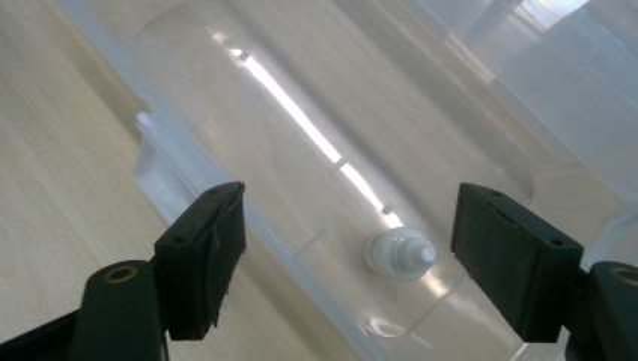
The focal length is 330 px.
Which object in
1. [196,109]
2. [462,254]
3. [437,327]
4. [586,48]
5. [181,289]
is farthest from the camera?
[586,48]

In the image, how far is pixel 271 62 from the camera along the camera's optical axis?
25.5 centimetres

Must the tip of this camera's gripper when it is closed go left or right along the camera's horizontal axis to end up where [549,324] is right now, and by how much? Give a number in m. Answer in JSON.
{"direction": "right", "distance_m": 0.042}

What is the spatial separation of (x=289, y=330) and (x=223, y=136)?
146 mm

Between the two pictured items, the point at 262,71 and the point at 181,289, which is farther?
the point at 262,71

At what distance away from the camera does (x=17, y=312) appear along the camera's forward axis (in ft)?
0.71

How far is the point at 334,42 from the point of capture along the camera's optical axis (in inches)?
10.22

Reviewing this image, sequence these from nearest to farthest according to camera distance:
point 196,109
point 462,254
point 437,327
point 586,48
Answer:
1. point 462,254
2. point 437,327
3. point 196,109
4. point 586,48

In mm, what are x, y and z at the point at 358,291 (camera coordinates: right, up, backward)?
(28, -77, -228)

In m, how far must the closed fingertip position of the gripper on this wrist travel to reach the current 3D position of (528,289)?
0.06

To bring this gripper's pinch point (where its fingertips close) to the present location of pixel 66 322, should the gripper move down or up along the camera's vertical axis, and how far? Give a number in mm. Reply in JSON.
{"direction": "down", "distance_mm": 20}

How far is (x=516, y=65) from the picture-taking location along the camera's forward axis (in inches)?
10.33

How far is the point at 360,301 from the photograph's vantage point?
227mm

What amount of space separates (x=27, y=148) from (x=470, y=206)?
29.3 cm

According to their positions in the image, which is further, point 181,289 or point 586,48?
point 586,48

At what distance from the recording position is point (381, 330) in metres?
0.22

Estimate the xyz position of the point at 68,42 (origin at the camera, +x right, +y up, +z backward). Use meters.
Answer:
(-0.194, 0.106, -0.251)

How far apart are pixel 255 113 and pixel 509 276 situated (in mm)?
207

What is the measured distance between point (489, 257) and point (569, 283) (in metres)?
0.02

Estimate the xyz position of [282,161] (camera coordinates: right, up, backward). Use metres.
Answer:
(-0.027, 0.014, -0.242)

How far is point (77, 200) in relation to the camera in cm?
23.1

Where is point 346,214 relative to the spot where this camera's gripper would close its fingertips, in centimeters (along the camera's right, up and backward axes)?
(1.2, -1.8, -12.4)

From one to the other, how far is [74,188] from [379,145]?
0.734ft

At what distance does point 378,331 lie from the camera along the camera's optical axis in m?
0.22

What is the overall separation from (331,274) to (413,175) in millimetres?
94

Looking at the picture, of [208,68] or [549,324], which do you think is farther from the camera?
[208,68]

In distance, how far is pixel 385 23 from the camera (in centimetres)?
26.4
